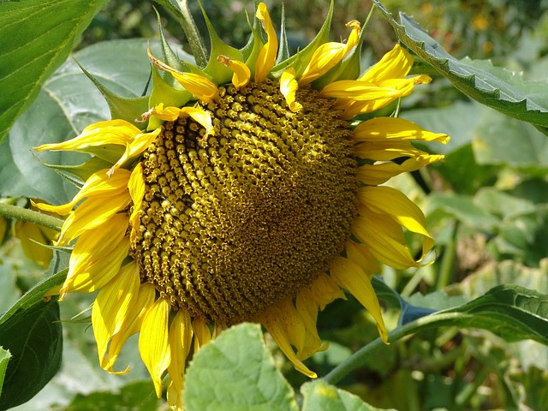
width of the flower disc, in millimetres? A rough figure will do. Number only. 164
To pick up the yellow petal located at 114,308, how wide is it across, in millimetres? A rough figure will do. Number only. 23
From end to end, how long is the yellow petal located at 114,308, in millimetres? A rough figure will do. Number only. 68
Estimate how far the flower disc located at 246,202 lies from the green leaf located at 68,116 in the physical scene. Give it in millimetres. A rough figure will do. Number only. 228
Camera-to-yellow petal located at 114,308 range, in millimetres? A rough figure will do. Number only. 771
